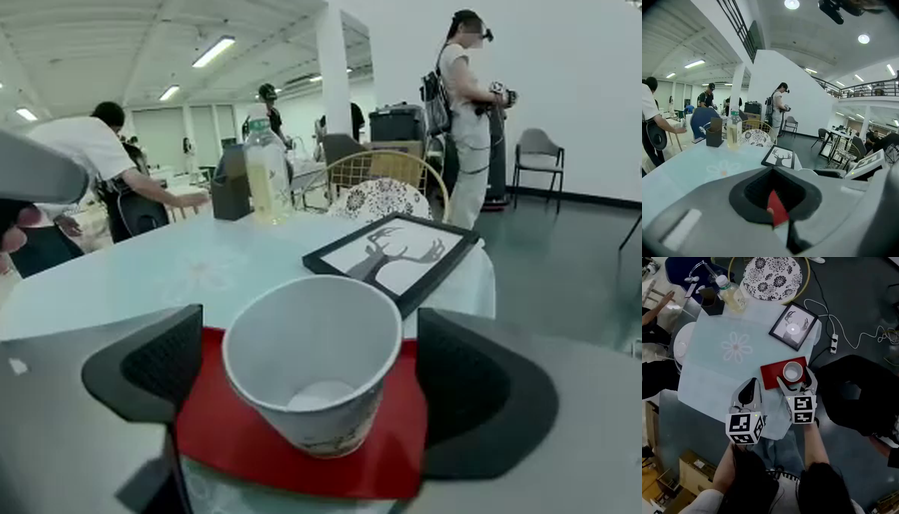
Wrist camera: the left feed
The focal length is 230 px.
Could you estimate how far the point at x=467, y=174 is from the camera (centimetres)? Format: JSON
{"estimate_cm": 118.5}
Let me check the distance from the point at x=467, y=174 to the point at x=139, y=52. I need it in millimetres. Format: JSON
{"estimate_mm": 4287}
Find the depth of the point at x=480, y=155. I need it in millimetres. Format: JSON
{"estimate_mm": 1081}
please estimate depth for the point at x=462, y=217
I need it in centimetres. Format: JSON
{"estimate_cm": 132.1}
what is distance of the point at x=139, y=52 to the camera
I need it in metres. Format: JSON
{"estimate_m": 1.863}
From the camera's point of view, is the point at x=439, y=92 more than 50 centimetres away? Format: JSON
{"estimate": true}
